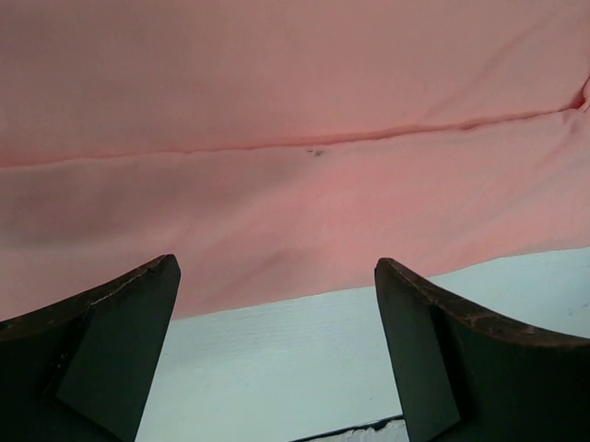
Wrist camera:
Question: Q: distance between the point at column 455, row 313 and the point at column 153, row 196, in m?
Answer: It's about 0.148 m.

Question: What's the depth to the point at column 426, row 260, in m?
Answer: About 0.253 m from the camera.

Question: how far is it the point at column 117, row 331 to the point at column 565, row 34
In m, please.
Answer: The distance is about 0.267 m.

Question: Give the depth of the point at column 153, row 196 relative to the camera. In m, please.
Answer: It's roughly 0.181 m from the lens.

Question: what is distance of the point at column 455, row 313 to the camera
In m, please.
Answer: The point at column 455, row 313 sits about 0.086 m away.

